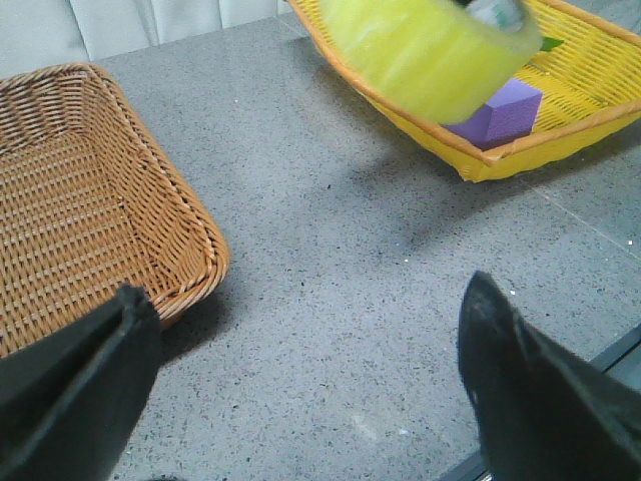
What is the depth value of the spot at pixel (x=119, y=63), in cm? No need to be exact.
Its depth is about 64 cm.
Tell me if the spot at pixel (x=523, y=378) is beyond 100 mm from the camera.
No.
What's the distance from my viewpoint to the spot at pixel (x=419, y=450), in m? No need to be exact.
That's 0.28 m.
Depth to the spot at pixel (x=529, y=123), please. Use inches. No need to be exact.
17 in or so.
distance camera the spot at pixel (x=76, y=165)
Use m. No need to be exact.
About 0.46 m.
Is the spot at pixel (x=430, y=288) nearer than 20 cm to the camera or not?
No.
